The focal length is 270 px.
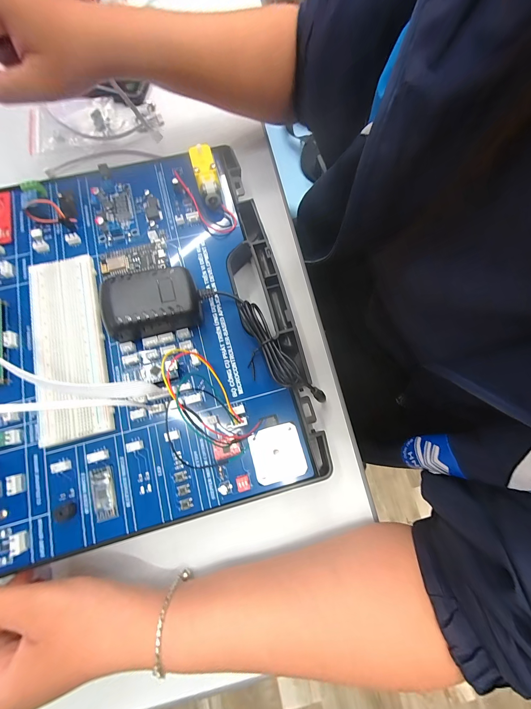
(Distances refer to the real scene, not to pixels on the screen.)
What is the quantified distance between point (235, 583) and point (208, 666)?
0.142 feet

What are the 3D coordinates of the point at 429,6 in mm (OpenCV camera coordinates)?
(80, -171, 134)

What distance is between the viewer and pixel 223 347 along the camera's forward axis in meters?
0.25

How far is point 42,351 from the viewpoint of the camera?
0.23 m

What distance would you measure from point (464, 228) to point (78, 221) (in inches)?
13.38

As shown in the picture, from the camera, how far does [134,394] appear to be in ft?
0.65

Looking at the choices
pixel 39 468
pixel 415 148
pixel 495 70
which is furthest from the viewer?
pixel 39 468

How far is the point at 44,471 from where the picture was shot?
0.22 metres

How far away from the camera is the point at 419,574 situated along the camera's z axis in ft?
0.63

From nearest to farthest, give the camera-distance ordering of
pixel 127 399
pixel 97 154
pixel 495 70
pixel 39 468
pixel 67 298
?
1. pixel 495 70
2. pixel 127 399
3. pixel 39 468
4. pixel 67 298
5. pixel 97 154

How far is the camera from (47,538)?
205 millimetres

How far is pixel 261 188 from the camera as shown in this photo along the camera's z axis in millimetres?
343

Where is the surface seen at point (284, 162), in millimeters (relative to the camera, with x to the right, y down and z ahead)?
(47, -481, 686)

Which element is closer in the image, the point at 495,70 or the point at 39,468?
the point at 495,70

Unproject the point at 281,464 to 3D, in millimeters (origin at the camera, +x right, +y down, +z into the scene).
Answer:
(13, 91, 224)

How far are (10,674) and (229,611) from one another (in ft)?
0.42

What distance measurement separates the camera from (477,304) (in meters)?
0.18

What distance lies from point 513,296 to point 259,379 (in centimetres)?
18.3

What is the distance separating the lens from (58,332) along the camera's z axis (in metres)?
0.24

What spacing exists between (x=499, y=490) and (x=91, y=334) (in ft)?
1.07

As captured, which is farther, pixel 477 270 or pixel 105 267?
pixel 105 267

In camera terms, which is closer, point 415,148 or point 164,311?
point 415,148

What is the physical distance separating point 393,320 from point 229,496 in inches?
8.27
